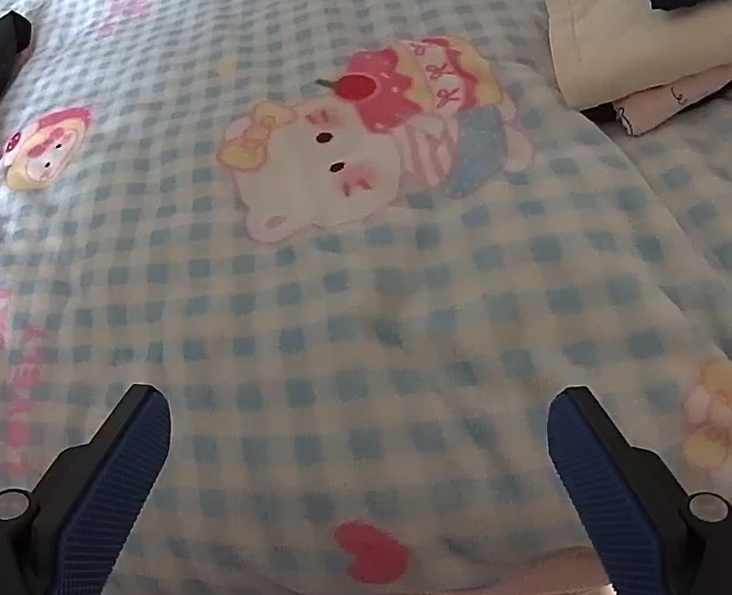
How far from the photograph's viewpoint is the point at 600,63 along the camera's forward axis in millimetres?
303

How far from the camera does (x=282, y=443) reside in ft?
0.878

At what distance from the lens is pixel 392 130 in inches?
14.49

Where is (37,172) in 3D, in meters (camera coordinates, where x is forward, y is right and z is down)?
(0.449, -0.309, -0.111)

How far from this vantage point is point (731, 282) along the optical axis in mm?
236

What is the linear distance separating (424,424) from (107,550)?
0.609ft

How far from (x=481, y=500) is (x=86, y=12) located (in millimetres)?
792

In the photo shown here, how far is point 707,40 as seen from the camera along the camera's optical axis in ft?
0.849

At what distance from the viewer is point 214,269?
0.332 m

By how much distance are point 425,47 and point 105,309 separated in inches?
12.36

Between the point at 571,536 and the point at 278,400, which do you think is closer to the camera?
the point at 571,536

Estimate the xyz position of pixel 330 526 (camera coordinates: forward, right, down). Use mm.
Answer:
(250, -16, 109)

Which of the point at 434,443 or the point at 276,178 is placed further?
the point at 276,178

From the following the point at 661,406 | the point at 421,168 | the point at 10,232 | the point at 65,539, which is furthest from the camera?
the point at 10,232

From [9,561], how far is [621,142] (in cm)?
35.1

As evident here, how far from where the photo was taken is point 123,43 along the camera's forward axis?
0.563 metres

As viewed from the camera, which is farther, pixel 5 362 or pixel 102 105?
pixel 102 105

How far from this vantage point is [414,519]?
242 mm

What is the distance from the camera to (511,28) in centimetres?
40.9

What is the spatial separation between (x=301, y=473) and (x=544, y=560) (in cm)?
12.6

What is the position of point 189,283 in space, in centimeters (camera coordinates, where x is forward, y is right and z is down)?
(33.1, -10.8, -0.8)

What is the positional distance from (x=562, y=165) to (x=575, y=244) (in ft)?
0.184

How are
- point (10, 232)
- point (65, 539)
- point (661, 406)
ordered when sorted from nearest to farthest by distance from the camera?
point (65, 539), point (661, 406), point (10, 232)
